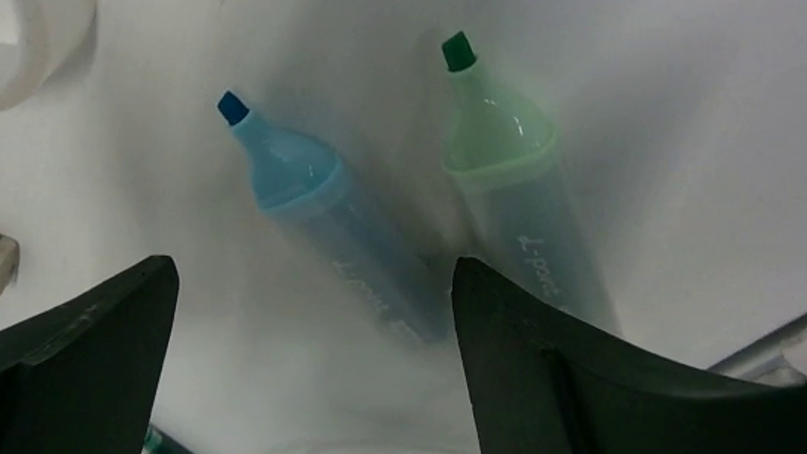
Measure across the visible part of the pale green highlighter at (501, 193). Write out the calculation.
Real size ≈ 2.0 cm
Edge pixels: (468, 204), (562, 174)
Size in the image = sqrt((562 - 468)^2 + (204 - 174)^2) = 99 px
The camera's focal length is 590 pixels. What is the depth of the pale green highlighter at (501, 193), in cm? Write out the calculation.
Distance from the camera = focal length * real size / size in the image = 590 * 2.0 / 99 = 11.9 cm
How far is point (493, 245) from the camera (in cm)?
13.4
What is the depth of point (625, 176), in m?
0.125
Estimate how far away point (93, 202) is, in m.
0.156
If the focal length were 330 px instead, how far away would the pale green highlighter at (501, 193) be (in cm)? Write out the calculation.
Distance from the camera = focal length * real size / size in the image = 330 * 2.0 / 99 = 6.7 cm
